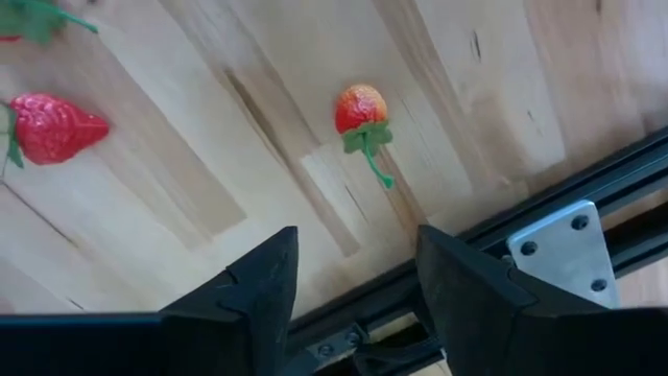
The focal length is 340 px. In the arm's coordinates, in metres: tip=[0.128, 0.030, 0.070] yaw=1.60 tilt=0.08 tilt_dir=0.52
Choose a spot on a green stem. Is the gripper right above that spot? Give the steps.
Green stem: pixel (372, 161)
Where the gripper would land: (345, 156)
Error right in the picture ≈ 0.014 m
Error up in the picture ≈ -0.002 m
Picture right, in the arm's axes = (cos(yaw), sin(yaw)) = (cos(1.60), sin(1.60)) = (-0.029, 1.000)
Picture up, in the arm's axes = (-sin(yaw), cos(yaw)) = (-1.000, -0.029)
Move = error right × picture right + error up × picture up = 0.014 × (-0.029, 1.000) + (-0.002) × (-1.000, -0.029) = (0.002, 0.014) m
Target = tip + move = (0.128, 0.030) + (0.002, 0.014) = (0.130, 0.044) m
Distance to move = √(0.002² + 0.014²) = 0.014 m
Lined up (within 0.02 m)? 0.014 < 0.02, so yes
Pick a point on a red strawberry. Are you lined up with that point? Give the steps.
Red strawberry: pixel (57, 124)
Where the gripper would land: (345, 156)
Error right in the picture ≈ -0.127 m
Error up in the picture ≈ 0.026 m
Picture right, in the arm's axes = (cos(yaw), sin(yaw)) = (cos(1.60), sin(1.60)) = (-0.029, 1.000)
Picture up, in the arm's axes = (-sin(yaw), cos(yaw)) = (-1.000, -0.029)
Move = error right × picture right + error up × picture up = -0.127 × (-0.029, 1.000) + 0.026 × (-1.000, -0.029) = (-0.022, -0.128) m
Target = tip + move = (0.128, 0.030) + (-0.022, -0.128) = (0.106, -0.098) m
Distance to move = √((-0.022)² + (-0.128)²) = 0.130 m
Lined up (within 0.02 m)? 0.130 ≥ 0.02, so no
